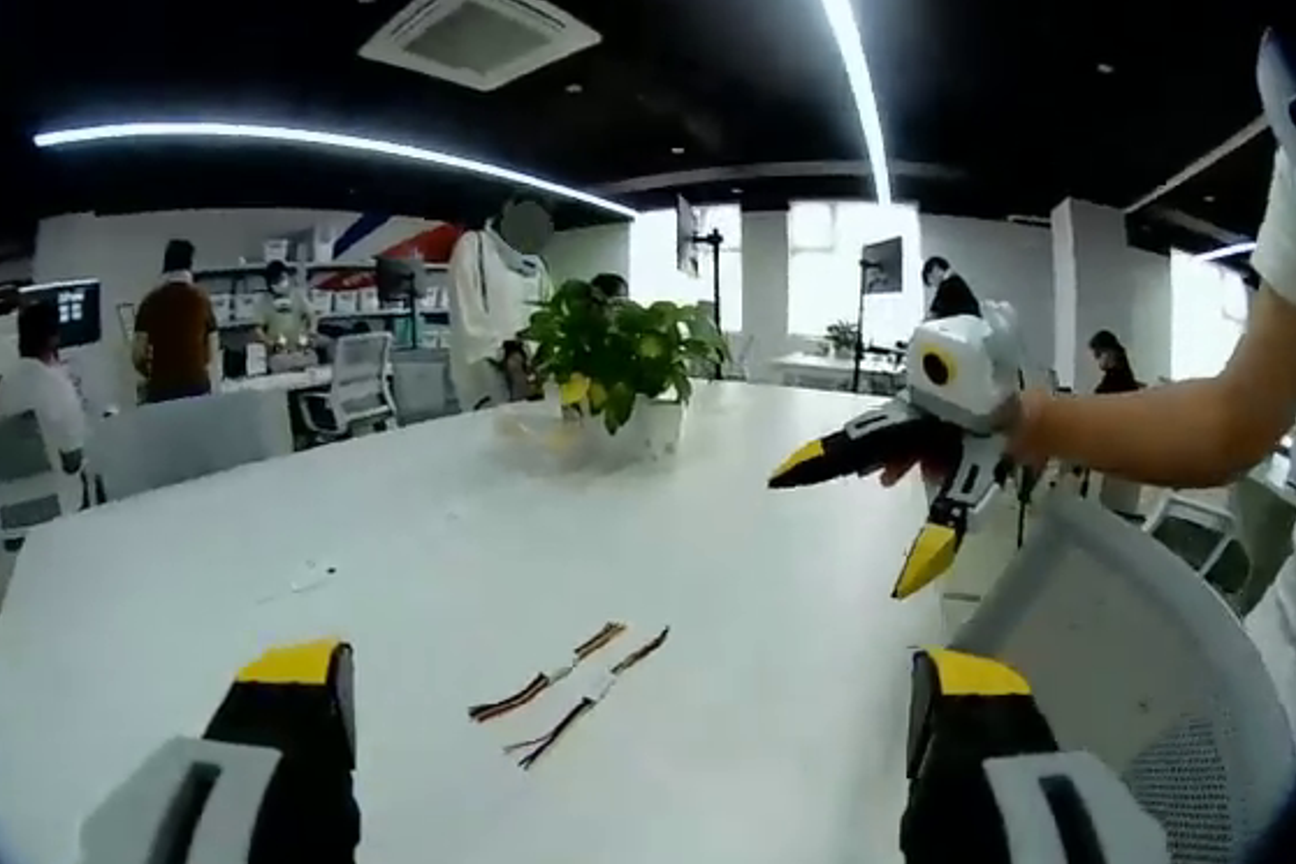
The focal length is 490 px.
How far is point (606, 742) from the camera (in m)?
0.268
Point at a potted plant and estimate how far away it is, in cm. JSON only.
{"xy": [840, 332], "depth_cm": 395.1}
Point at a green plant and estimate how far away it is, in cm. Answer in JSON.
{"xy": [613, 350], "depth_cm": 81.5}
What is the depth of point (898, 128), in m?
3.124
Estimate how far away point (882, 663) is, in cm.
33.0
